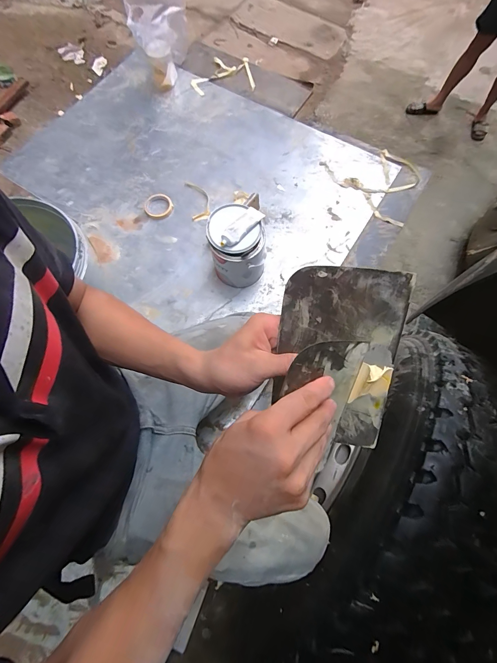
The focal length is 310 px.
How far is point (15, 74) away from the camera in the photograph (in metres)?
1.988

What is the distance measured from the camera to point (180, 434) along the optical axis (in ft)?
1.805

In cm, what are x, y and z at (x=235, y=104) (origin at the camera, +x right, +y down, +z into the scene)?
(-4.9, -84.8, 115.9)

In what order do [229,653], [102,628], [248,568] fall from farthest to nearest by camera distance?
1. [229,653]
2. [248,568]
3. [102,628]

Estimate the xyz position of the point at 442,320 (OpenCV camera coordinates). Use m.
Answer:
(0.713, -0.041, 1.141)

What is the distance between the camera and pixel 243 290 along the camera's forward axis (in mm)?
978

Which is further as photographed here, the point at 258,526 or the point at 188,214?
the point at 188,214

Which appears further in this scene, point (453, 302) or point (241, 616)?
point (241, 616)

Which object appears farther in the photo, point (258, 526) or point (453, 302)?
point (453, 302)

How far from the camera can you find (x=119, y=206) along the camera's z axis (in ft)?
3.407

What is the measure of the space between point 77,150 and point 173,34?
510 millimetres

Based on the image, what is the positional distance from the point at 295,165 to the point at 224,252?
1.690 feet

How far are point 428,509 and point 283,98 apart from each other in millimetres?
1349

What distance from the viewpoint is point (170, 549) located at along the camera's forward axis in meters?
0.248

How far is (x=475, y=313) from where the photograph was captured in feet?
3.402

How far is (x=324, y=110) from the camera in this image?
7.259 ft

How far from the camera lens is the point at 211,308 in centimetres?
92.9

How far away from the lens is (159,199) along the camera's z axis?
3.452ft

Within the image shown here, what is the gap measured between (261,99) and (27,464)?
1.369 meters

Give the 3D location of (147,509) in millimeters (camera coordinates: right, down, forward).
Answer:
(-157, 277, 485)

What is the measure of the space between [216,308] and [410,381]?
0.549 m

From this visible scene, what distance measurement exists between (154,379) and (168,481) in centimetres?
17.7

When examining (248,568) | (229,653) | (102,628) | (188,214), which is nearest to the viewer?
(102,628)
